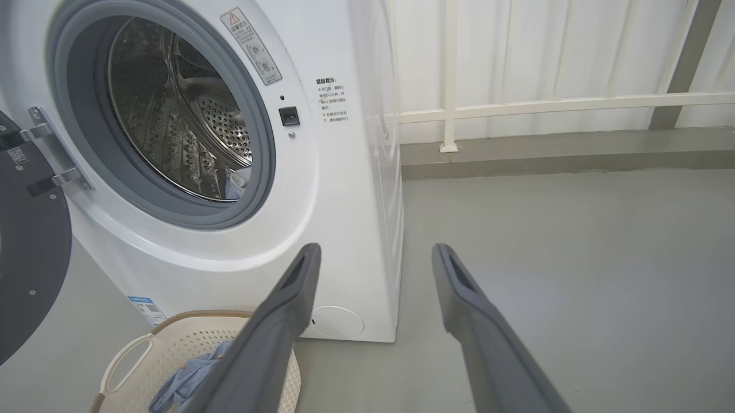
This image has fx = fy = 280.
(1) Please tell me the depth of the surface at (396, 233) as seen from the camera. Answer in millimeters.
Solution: 594
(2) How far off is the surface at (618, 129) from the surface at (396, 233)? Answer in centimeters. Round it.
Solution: 115
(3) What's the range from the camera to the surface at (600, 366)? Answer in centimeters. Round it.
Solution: 46
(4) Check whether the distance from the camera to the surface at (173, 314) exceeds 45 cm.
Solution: yes
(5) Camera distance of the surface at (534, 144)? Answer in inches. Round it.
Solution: 44
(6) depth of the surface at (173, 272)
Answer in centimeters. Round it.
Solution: 51
